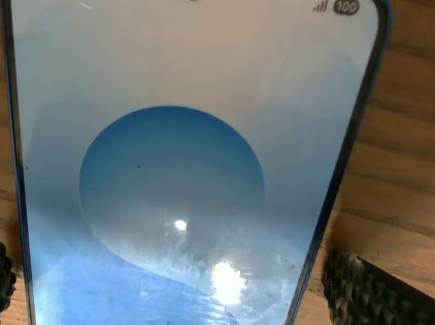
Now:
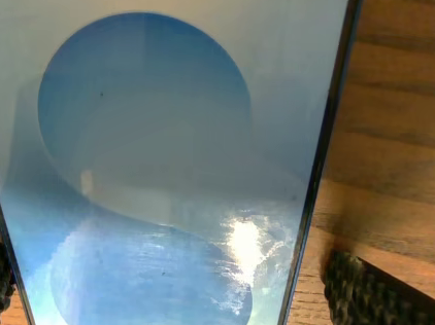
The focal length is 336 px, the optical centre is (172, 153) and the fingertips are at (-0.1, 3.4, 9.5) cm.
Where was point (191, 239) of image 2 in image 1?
[198, 294]
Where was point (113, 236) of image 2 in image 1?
[128, 284]
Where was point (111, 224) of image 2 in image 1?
[128, 274]
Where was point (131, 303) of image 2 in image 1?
out of view
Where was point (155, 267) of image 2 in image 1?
[161, 316]
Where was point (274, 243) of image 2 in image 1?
[272, 304]
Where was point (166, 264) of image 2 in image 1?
[172, 314]
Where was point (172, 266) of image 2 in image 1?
[177, 317]
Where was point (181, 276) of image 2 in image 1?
out of view
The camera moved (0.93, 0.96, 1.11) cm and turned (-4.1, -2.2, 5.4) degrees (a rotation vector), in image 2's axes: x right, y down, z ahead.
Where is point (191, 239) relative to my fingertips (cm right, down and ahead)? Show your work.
Same point in image 1: (198, 294)
Lens distortion: small
Corrected for the turn = (198, 294) rotated by (4.1, 2.2, -5.4) degrees = (222, 264)
Parallax in x = 222 - 191 = 31 px
Pixels from centre = 222 - 172 = 50 px
Depth = (focal length * move right - pixels from centre * move ahead) / parallax = (336 * 0.93 - 50 * 1.11) / 31 = (312.48 - 55.5) / 31 = 256.98 / 31 = 8.3 cm
Right of the camera = (x - centre x) * depth / focal length = (191 - 172) * 8.3 / 336 = 0.5 cm
Down from the camera = (y - centre y) * depth / focal length = (239 - 153) * 8.3 / 336 = 2.1 cm
Offset = (right, down, depth) - fingertips = (0.5, 2.1, 8.3) - (-0.1, 3.4, 9.5) = (0.6, -1.3, -1.2) cm
Would the fingertips close on that exact spot? maybe
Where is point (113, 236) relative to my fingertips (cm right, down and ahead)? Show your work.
Same point in image 1: (128, 284)
Lens distortion: small
Corrected for the turn = (128, 284) rotated by (4.1, 2.2, -5.4) degrees = (153, 259)
Parallax in x = 153 - 113 = 40 px
Pixels from centre = 153 - 172 = -19 px
Depth = (focal length * move right - pixels from centre * move ahead) / parallax = (336 * 0.93 - (-19) * 1.11) / 40 = (312.48 - (-21.09)) / 40 = 333.57 / 40 = 8.3 cm
Right of the camera = (x - centre x) * depth / focal length = (113 - 172) * 8.3 / 336 = -1.5 cm
Down from the camera = (y - centre y) * depth / focal length = (236 - 153) * 8.3 / 336 = 2.1 cm
Offset = (right, down, depth) - fingertips = (-1.5, 2.1, 8.3) - (-0.1, 3.4, 9.5) = (-1.4, -1.3, -1.2) cm
Would the fingertips close on that exact spot? maybe
